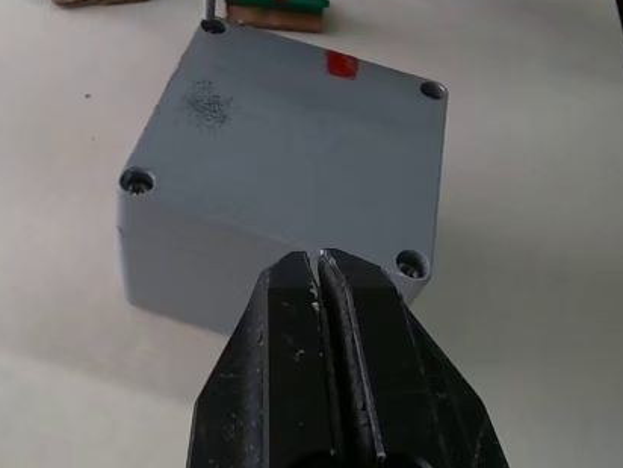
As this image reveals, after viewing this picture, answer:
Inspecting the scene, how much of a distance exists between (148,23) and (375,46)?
0.339 ft

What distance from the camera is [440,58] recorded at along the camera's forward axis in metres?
0.28

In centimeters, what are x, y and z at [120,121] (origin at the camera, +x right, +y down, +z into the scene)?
(-7.2, -4.3, 22.0)

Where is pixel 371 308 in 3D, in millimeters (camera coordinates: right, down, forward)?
(7, 9, 75)

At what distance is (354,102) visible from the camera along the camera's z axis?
0.17m

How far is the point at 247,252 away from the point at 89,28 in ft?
0.51

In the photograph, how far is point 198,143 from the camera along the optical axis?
14.9 cm

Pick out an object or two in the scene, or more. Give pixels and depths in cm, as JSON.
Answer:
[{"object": "lid", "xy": [295, 127], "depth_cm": 15.9}, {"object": "box", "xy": [272, 187], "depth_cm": 14.7}]

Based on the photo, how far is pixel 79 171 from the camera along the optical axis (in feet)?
0.67

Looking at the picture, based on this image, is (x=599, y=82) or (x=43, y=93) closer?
(x=43, y=93)

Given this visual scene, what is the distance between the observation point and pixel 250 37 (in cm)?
17.1

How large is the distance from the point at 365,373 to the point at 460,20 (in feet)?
0.90

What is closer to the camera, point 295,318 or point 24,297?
point 295,318

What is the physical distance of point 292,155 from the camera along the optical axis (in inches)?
6.05

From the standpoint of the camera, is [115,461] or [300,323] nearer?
[300,323]

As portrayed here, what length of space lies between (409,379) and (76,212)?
0.518 feet

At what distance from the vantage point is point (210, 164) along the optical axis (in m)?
0.15

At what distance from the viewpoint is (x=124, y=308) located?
18.1 cm
